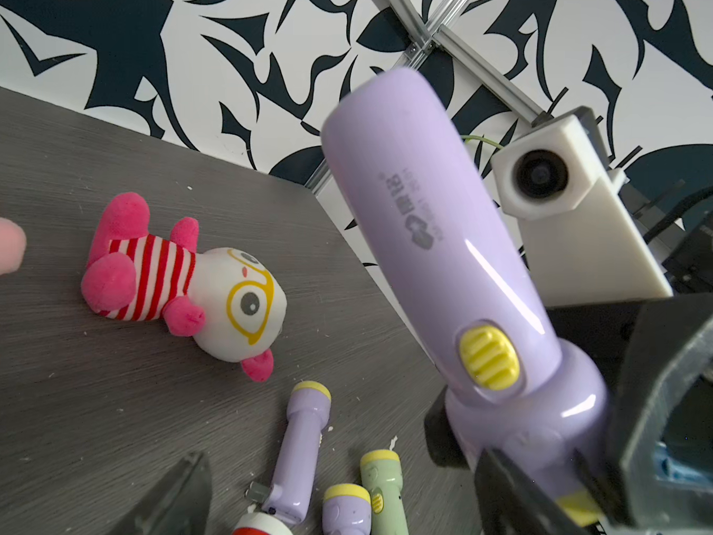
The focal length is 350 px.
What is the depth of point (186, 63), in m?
0.550
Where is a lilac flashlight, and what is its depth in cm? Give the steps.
Pixel: (526, 387)
Endpoints: (409, 319), (523, 264)
Size in pixels = √((523 - 409)² + (319 - 264)²) = 127 px
Actual size ≈ 3.3 cm
Distance from the camera = focal length · actual size / size in pixels = 350 · 3.3 / 127 = 9.1 cm
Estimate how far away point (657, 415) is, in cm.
8.6
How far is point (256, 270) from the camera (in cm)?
37.4
